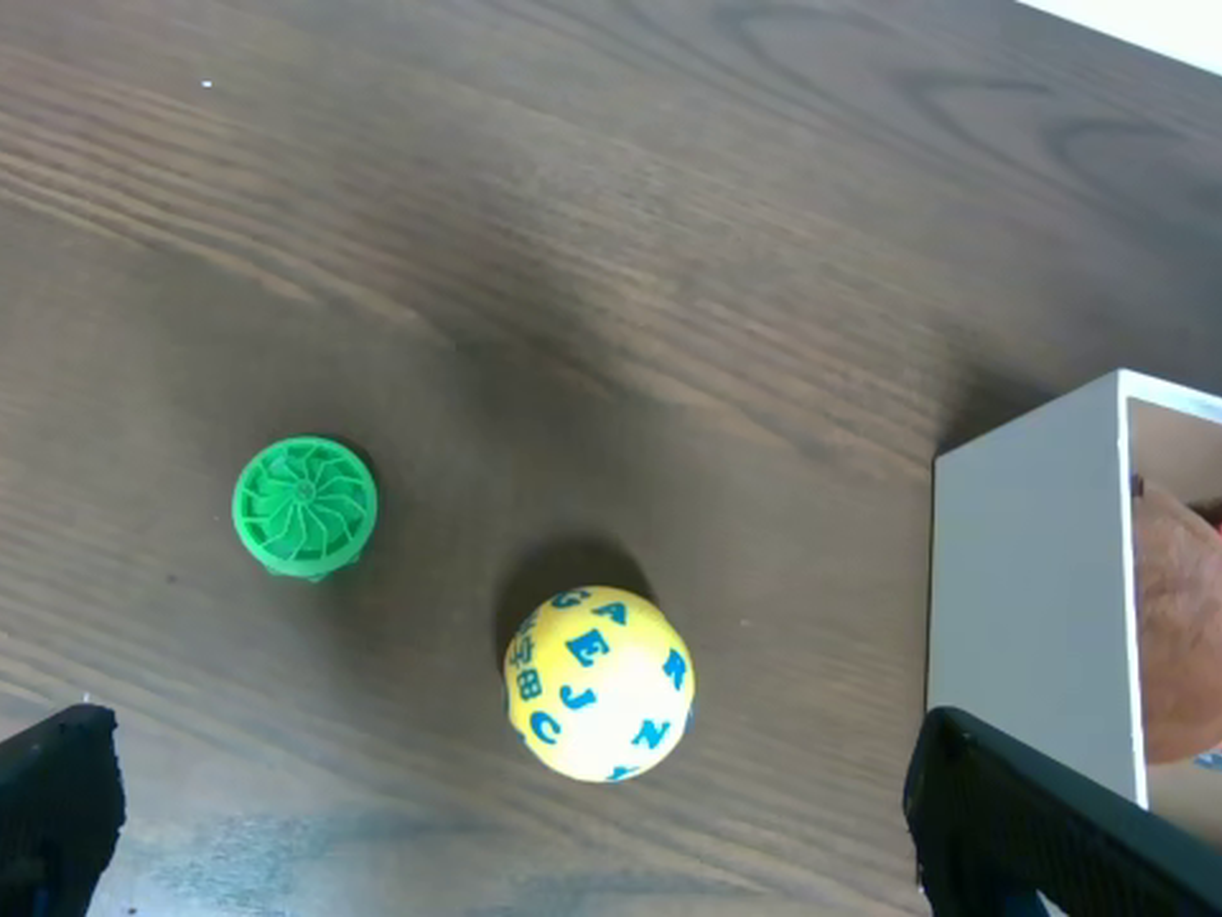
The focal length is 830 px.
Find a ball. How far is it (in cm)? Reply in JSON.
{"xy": [594, 663], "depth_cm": 26.3}
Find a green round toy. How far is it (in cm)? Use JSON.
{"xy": [306, 487], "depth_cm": 30.3}
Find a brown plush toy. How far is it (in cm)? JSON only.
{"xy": [1205, 610], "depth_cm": 28.7}
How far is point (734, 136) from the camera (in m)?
0.43
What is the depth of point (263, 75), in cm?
39.2
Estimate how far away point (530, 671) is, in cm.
27.2
